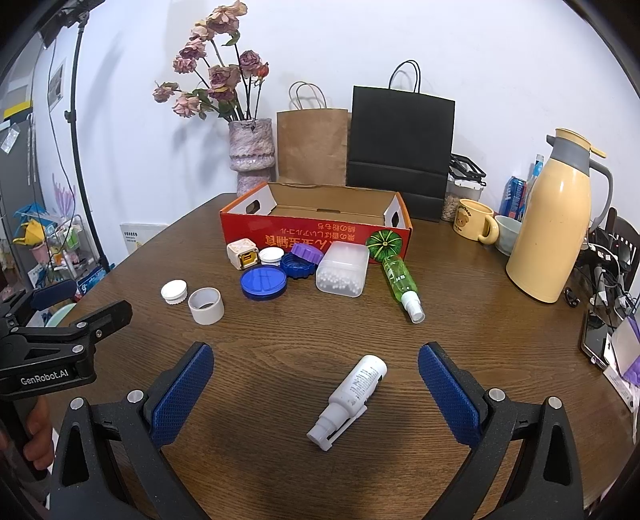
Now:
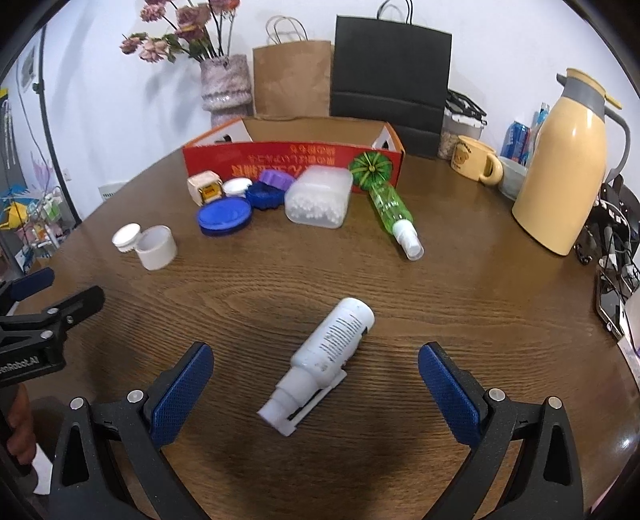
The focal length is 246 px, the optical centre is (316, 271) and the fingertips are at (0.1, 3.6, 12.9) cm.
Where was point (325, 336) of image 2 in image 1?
[353, 381]
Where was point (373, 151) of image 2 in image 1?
[387, 229]
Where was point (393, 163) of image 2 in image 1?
[402, 239]
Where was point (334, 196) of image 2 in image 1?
[355, 272]
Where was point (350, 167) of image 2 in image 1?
[367, 242]
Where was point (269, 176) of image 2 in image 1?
[301, 250]
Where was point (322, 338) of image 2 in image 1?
[351, 383]
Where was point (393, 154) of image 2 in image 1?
[402, 231]
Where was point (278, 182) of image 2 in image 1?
[308, 256]
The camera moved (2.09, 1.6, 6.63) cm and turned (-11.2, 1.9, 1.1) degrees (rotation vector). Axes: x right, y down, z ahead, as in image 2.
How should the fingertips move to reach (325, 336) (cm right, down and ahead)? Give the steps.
Match in image 1: (353, 381)
Lens distortion: too large to triangulate
Depth by eye ≈ 14.1 cm
Right of the camera = (x − centre x) × depth / focal length = (325 − 316) × 14.1 / 246 = 0.5 cm
Down from the camera = (y − centre y) × depth / focal length = (336 − 271) × 14.1 / 246 = 3.7 cm
Offset = (right, down, depth) − fingertips = (0.5, 3.7, 14.1) − (0.1, 3.6, 12.9) = (0.4, 0.1, 1.2) cm
Between the fingers? maybe
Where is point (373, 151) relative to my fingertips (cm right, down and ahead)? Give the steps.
Match in image 1: (387, 229)
Lens distortion: too large to triangulate
Depth by eye ≈ 27.4 cm
Right of the camera ≈ 7.2 cm
Down from the camera ≈ -15.0 cm
Offset = (right, down, depth) − fingertips = (7.2, -15.0, 27.4) − (0.1, 3.6, 12.9) = (7.1, -18.6, 14.5) cm
Between the fingers? no
